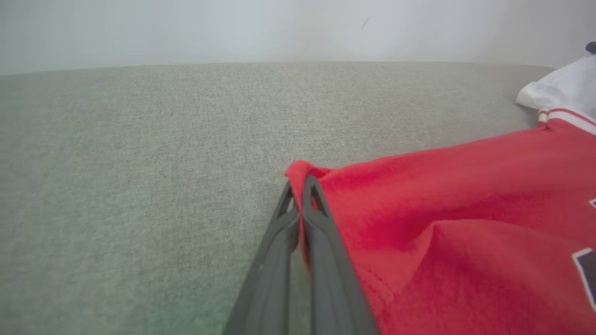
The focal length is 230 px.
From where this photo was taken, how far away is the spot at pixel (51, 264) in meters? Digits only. 0.10
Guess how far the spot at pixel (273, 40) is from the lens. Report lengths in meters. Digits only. 0.37
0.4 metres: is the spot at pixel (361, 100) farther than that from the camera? no
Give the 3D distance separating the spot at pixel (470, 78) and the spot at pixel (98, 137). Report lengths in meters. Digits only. 0.43
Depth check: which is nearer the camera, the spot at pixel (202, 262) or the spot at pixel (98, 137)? spot at pixel (202, 262)
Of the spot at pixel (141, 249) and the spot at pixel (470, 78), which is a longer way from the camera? spot at pixel (470, 78)
